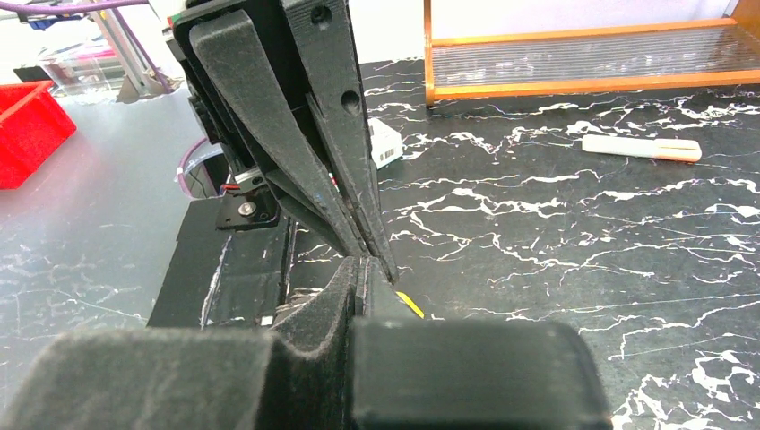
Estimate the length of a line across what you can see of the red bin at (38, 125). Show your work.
Physical size ≈ 12.5 cm
Opposite edges: (38, 82), (38, 167)
Apparent size = 167 - 82 = 85 px
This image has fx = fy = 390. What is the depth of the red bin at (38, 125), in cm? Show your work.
Depth = focal length * physical size / apparent size = 390 * 12.5 / 85 = 57.4 cm
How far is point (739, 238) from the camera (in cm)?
35.2
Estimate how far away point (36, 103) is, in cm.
55.2
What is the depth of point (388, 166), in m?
0.47
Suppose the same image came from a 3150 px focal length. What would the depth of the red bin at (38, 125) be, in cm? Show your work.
Depth = focal length * physical size / apparent size = 3150 * 12.5 / 85 = 463.2 cm
